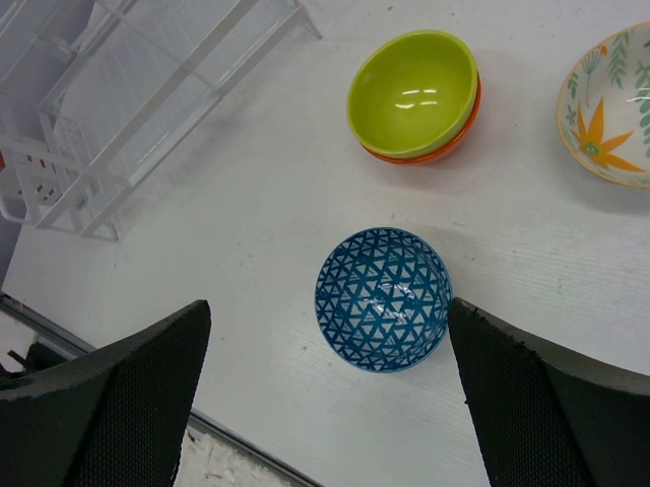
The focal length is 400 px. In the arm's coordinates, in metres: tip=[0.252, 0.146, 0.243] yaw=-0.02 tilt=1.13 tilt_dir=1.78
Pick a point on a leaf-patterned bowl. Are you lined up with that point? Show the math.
Leaf-patterned bowl: at (611, 107)
Going straight down, the gripper lands at: (447, 316)
Offset right in the image ~ 0.141 m
Offset up in the image ~ 0.163 m
Image right, in the arm's axes = (cos(yaw), sin(yaw)) = (cos(-0.02), sin(-0.02)) = (1.000, -0.020)
Image up, in the arm's axes = (-sin(yaw), cos(yaw)) = (0.020, 1.000)
Move = offset right * image right + offset up * image up = 0.141 * (1.000, -0.020) + 0.163 * (0.020, 1.000) = (0.144, 0.160) m
Target = tip + move = (0.252, 0.146) + (0.144, 0.160) = (0.396, 0.306) m
Length of the move = sqrt(0.144**2 + 0.160**2) = 0.215 m
Lined up (within 0.02 m)? 0.215 >= 0.02, so no
